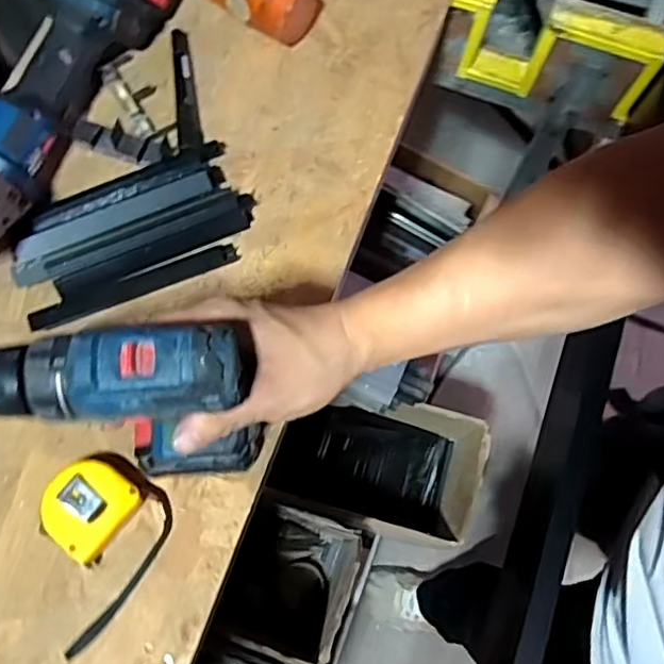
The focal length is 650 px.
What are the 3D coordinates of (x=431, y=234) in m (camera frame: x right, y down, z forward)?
(0.160, -0.157, 1.067)

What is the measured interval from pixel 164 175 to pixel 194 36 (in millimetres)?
175

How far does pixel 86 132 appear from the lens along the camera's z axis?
61.5 cm

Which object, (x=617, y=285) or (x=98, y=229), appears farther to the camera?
(x=98, y=229)

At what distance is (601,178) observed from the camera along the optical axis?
35.8 cm

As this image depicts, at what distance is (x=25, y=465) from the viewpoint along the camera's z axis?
0.504 m

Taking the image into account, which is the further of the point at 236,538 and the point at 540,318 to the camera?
the point at 236,538

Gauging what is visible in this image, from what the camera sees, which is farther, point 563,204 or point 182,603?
point 182,603

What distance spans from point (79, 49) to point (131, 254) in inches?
7.26

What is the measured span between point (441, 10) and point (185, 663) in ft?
2.152

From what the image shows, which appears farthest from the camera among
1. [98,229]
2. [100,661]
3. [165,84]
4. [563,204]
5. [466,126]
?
[466,126]

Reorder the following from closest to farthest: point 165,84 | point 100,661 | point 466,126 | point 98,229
point 100,661
point 98,229
point 165,84
point 466,126

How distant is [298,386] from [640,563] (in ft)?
0.892

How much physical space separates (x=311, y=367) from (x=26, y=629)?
1.021ft

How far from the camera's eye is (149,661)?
0.469 metres

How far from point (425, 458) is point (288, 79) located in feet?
2.569

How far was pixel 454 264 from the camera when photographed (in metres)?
0.384

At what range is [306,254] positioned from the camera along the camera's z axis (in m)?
0.579

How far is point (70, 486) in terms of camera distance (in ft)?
1.562

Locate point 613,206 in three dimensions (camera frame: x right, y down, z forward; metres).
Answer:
(0.150, -0.066, 0.355)

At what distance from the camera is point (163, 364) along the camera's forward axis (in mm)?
321

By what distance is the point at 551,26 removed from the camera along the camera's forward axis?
69.3 cm

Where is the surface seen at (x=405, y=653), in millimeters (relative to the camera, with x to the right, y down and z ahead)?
(147, 645, 1279)
